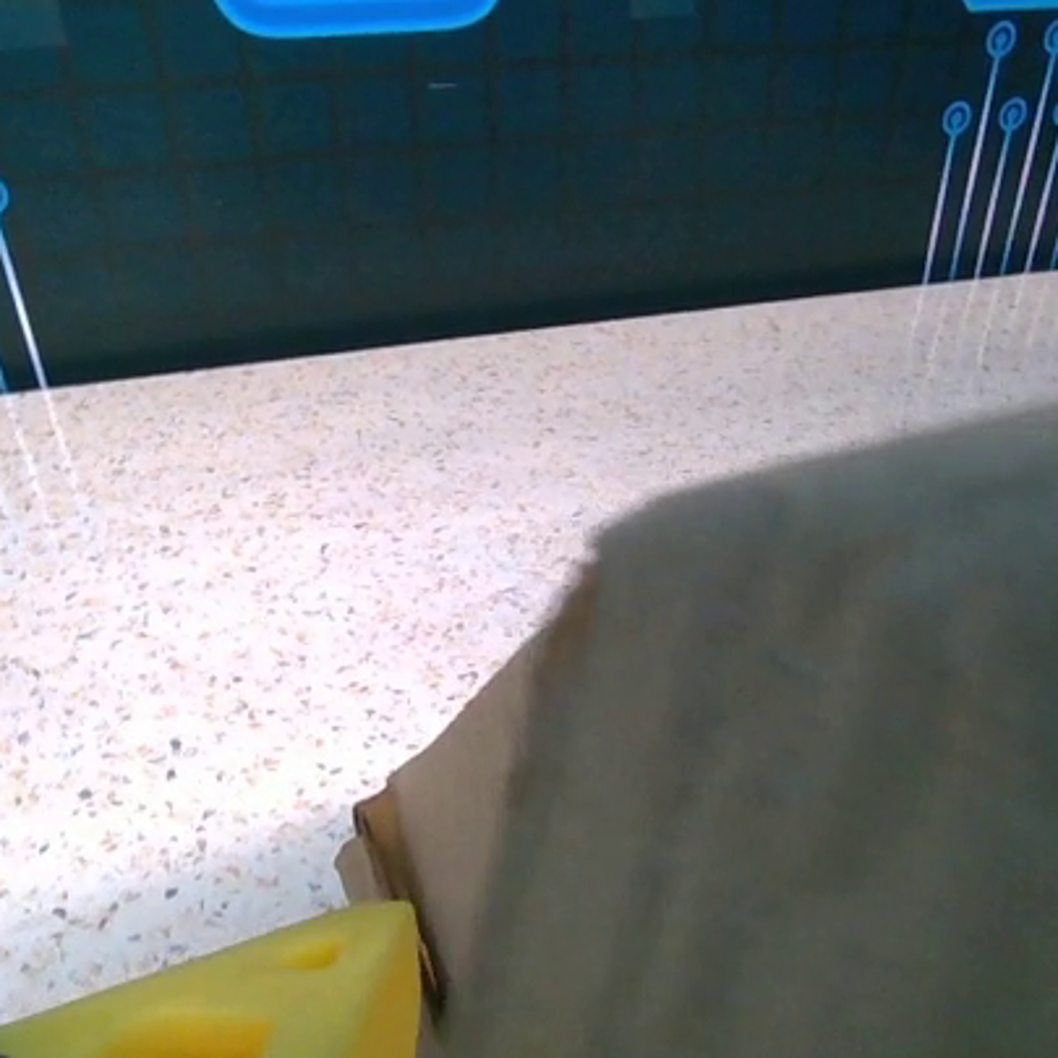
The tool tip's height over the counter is 120 millimetres.
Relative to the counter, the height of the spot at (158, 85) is 124 millimetres.
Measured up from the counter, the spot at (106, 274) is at 44 millimetres.
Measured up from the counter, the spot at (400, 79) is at 120 millimetres.
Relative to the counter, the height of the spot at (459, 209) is 59 millimetres.
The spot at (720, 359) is 0 millimetres above the counter.
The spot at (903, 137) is 77 millimetres above the counter.
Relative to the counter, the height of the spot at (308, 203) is 68 millimetres.
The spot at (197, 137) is 101 millimetres above the counter.
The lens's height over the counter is 202 millimetres.
